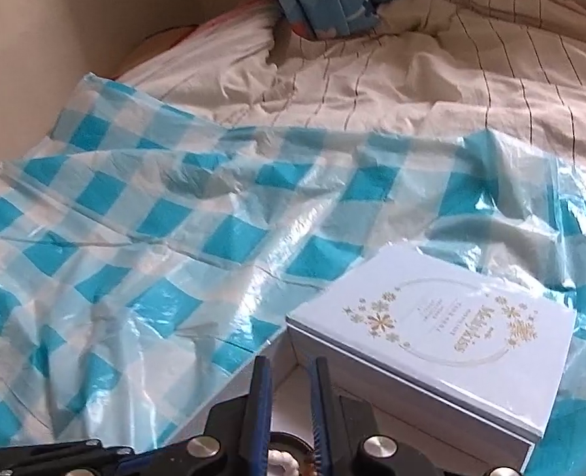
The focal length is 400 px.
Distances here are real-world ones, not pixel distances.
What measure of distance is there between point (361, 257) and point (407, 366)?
0.15m

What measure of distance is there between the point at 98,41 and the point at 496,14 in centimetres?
89.6

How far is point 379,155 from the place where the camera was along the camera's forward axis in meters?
0.45

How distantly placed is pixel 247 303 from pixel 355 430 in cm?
26.1

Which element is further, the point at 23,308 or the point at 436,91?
the point at 436,91

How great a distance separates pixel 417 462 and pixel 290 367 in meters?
0.22

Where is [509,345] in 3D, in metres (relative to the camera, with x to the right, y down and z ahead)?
(0.140, 0.067, 0.226)

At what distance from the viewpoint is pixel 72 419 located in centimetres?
24.9

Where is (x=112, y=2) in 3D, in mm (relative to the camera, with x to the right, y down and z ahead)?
(-454, -610, 822)

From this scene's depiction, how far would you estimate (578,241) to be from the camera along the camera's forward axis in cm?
29.2

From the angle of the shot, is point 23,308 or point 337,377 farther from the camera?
point 23,308

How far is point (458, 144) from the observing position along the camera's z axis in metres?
0.41

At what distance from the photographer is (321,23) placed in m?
0.73

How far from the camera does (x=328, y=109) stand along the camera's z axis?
57.6cm

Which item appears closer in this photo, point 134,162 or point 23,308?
point 23,308

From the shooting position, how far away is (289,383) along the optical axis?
277 mm

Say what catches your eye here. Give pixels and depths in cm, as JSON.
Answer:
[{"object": "blue-and-white checked plastic sheet", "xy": [172, 226], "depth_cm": 46.4}, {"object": "striped quilt", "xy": [551, 83], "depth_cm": 48.8}]

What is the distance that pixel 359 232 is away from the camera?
38.2 centimetres
